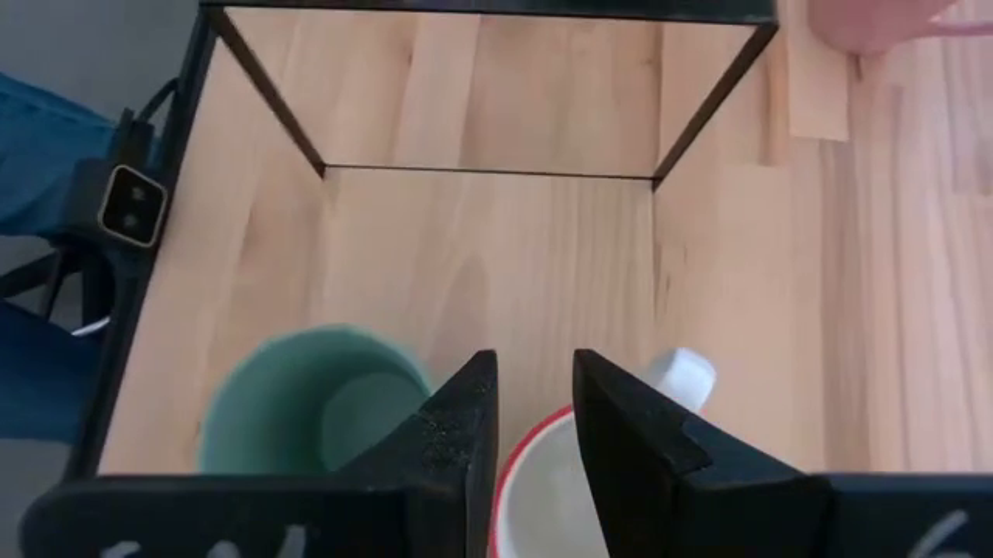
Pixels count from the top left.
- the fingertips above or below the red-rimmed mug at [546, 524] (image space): above
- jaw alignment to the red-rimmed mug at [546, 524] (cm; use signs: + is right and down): (0.8, 8.1)
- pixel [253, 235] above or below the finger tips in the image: above
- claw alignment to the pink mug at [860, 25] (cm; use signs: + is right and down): (24.6, -10.2)
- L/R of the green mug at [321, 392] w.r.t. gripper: left
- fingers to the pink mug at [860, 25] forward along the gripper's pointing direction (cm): 29.3
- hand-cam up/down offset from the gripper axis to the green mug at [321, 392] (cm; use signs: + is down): 8.4
